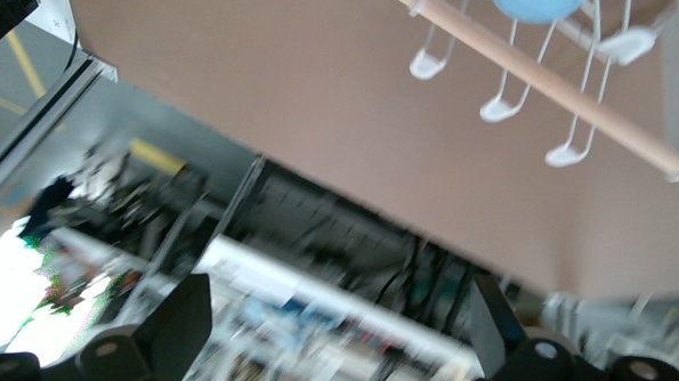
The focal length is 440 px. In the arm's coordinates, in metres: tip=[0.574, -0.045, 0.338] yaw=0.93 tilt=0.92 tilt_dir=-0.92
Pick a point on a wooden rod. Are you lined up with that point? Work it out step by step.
Wooden rod: at (437, 10)
Going straight down, the gripper lands at: (444, 17)
Gap right in the image ≈ -0.005 m
Gap up in the image ≈ 0.003 m
Image right, in the arm's axes = (cos(yaw), sin(yaw)) = (cos(0.93), sin(0.93)) = (0.598, 0.802)
Image up, in the arm's axes = (-sin(yaw), cos(yaw)) = (-0.802, 0.598)
Move = gap right × image right + gap up × image up = -0.005 × (0.598, 0.802) + 0.003 × (-0.802, 0.598) = (-0.005, -0.002) m
Target = tip + move = (0.574, -0.045) + (-0.005, -0.002) = (0.569, -0.047) m
Distance to move = √((-0.005)² + (-0.002)²) = 0.005 m
Lined up (within 0.02 m)? 0.005 < 0.02, so yes
